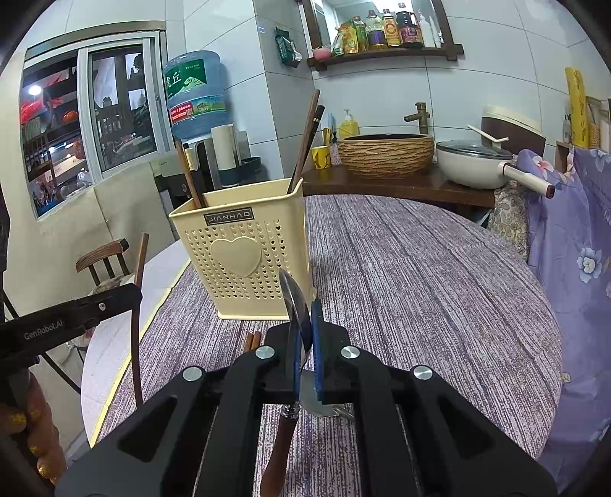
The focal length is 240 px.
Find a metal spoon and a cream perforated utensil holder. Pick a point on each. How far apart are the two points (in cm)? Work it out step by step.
Metal spoon: pixel (294, 302), depth: about 10.9 cm
Cream perforated utensil holder: pixel (241, 249), depth: about 23.1 cm
Gap across the image: about 6.5 cm
Depth gap = 23.1 - 10.9 = 12.2 cm
Total distance = sqrt(gap across the image^2 + depth gap^2) = sqrt(6.5^2 + 12.2^2) = 13.8 cm
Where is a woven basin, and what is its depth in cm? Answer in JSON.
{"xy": [386, 153], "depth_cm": 68.1}
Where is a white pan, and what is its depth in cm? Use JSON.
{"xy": [474, 161], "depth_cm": 51.2}
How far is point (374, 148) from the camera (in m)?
0.685
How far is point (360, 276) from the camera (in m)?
0.331
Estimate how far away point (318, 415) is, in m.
0.166
